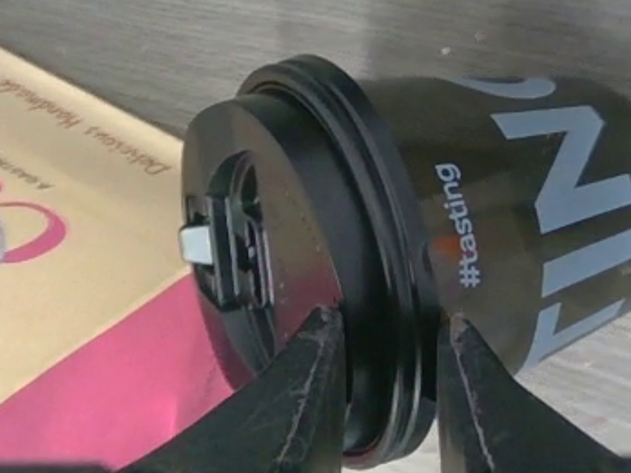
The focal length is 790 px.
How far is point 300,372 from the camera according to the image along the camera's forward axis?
0.358 feet

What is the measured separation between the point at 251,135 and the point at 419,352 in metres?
0.053

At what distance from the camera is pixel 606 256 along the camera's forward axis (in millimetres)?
178

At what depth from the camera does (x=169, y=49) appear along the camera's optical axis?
0.964ft

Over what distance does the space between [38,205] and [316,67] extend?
0.484 ft

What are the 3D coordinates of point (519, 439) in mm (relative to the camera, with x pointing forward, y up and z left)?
(83, -22, -22)

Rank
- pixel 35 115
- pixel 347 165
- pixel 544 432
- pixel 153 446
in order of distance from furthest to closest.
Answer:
pixel 35 115
pixel 153 446
pixel 347 165
pixel 544 432

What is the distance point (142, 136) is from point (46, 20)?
0.063m

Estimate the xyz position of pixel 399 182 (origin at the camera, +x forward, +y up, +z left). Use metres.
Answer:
(0.141, 0.010, -0.016)

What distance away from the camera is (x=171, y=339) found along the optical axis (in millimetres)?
266

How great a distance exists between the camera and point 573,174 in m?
0.173

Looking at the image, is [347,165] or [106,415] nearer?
[347,165]

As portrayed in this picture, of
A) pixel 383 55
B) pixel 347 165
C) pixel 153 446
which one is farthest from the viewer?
pixel 153 446

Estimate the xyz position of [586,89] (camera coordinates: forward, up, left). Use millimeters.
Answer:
(204, 40, -73)

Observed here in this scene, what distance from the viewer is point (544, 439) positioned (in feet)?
0.270

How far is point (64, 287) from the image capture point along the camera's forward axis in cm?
24.1

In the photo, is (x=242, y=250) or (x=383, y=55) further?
(x=383, y=55)

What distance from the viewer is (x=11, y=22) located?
1.096ft

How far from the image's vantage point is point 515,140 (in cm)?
16.6

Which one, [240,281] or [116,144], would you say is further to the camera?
[116,144]

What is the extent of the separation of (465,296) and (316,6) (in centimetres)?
13.7

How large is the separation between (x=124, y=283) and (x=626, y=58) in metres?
0.160

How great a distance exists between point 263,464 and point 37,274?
183mm
